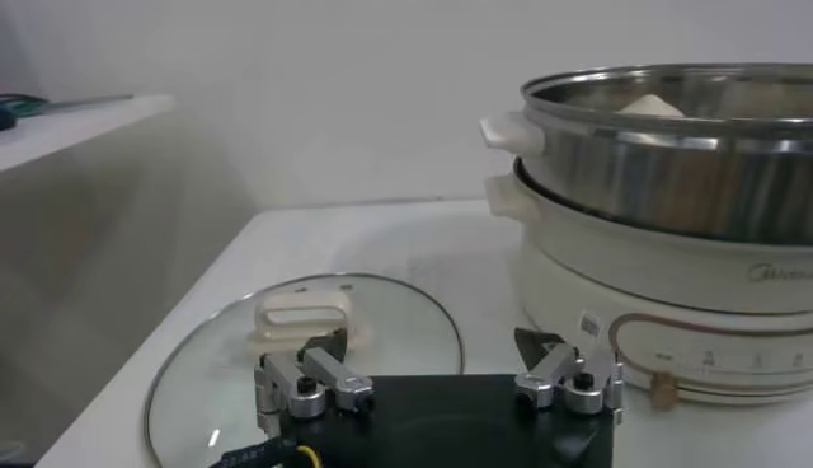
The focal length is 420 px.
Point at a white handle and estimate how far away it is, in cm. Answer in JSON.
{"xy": [512, 134], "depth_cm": 33.5}
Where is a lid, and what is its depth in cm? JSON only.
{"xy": [404, 341], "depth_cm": 41.2}
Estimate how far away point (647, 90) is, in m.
0.45
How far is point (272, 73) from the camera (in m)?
0.64
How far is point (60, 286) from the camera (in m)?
0.83
